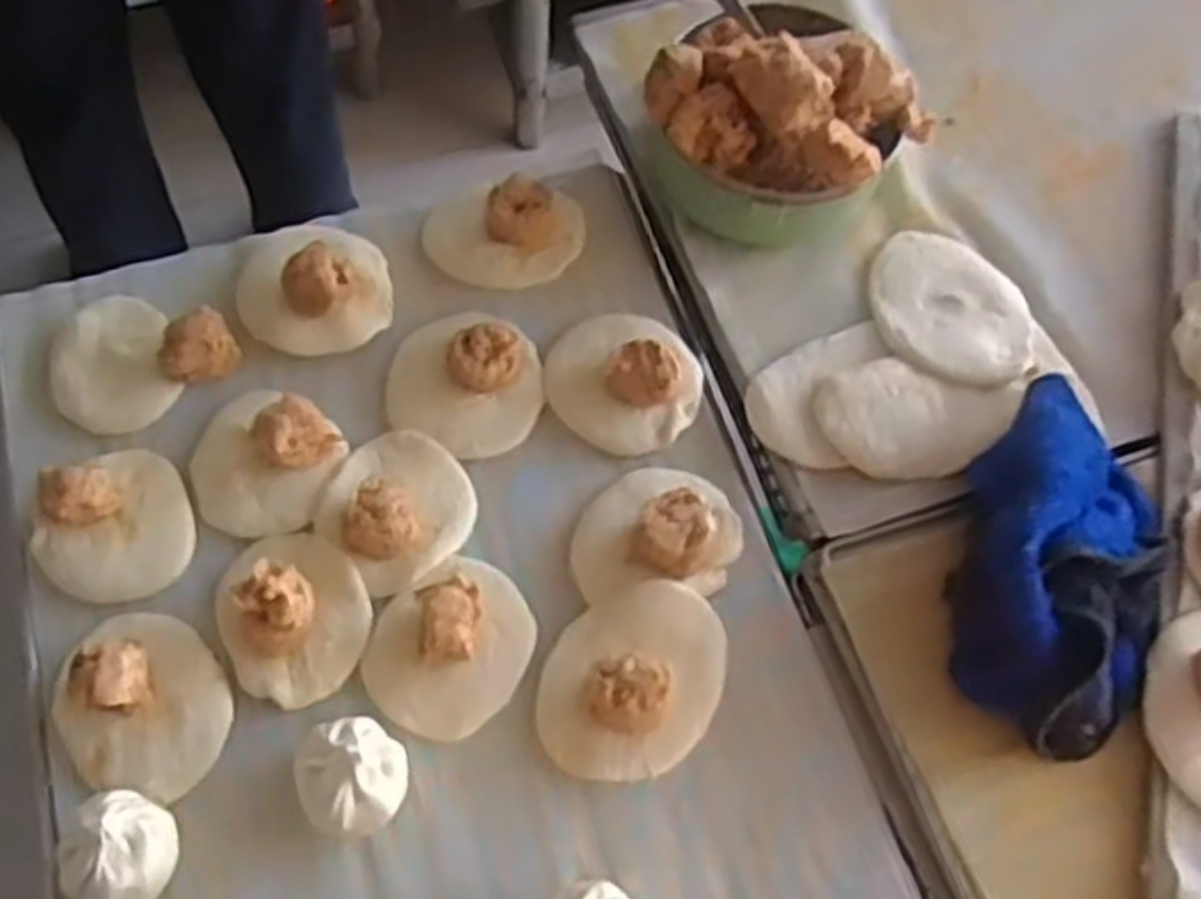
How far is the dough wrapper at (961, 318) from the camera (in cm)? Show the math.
Edge pixels: (869, 308), (1030, 308)
Physical size ≈ 9.4 cm
Apparent size = 1030 − 869 = 161 px
Focal length ≈ 1180 px
Depth = focal length × physical size ÷ apparent size = 1180 × 9.4 ÷ 161 = 68.9 cm
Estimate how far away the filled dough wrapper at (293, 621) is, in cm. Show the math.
Edge pixels: (293, 533), (293, 710)
Physical size ≈ 9.1 cm
Apparent size = 710 − 533 = 177 px
Depth = focal length × physical size ÷ apparent size = 1180 × 9.1 ÷ 177 = 60.7 cm
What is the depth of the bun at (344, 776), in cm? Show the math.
Edge pixels: (351, 716), (351, 838)
Physical size ≈ 5.9 cm
Apparent size = 838 − 716 = 122 px
Depth = focal length × physical size ÷ apparent size = 1180 × 5.9 ÷ 122 = 57.1 cm
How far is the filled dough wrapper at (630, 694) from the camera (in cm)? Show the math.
Edge pixels: (630, 585), (630, 783)
Physical size ≈ 10.0 cm
Apparent size = 783 − 585 = 198 px
Depth = focal length × physical size ÷ apparent size = 1180 × 10.0 ÷ 198 = 59.6 cm
